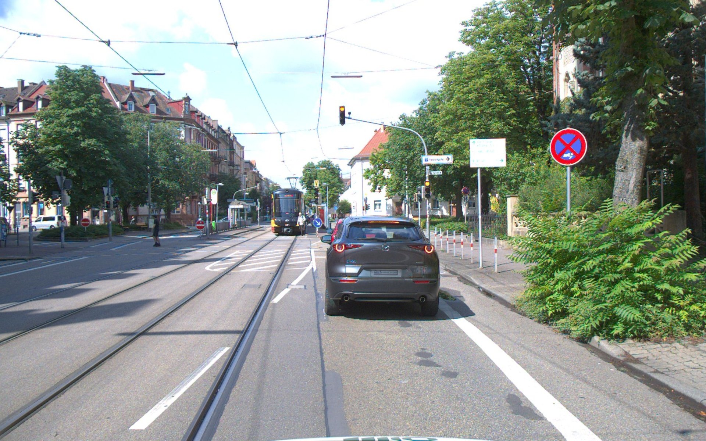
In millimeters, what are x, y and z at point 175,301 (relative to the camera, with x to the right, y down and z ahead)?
(-3338, 1473, 10843)

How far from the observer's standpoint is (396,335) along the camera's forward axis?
7805mm

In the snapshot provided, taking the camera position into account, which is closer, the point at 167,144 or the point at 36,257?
the point at 36,257

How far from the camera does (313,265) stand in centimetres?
1867

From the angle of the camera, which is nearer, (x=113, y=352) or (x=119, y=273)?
(x=113, y=352)

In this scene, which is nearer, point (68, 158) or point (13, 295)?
point (13, 295)

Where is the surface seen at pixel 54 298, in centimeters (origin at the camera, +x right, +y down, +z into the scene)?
(-603, 154, 1177)

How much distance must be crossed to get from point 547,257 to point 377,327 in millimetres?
3250

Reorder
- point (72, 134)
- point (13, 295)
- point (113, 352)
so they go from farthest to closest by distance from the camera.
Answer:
1. point (72, 134)
2. point (13, 295)
3. point (113, 352)

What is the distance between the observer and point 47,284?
14999mm

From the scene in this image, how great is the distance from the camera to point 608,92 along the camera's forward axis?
358 inches

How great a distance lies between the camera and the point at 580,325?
8.08 m

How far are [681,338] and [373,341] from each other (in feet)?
12.3

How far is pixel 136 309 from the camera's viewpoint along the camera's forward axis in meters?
9.85

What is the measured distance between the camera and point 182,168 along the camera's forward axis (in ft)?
236

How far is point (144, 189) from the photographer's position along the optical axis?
65403 millimetres

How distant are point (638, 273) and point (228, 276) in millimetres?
10384

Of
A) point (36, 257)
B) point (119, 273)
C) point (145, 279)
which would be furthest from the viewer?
point (36, 257)

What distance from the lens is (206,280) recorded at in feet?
47.1

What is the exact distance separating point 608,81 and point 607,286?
3.24 metres

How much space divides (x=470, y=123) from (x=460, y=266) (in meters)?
19.5

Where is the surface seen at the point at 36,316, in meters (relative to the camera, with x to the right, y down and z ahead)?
(-5.21, 1.54, 9.61)

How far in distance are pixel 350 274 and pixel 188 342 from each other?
8.40 feet
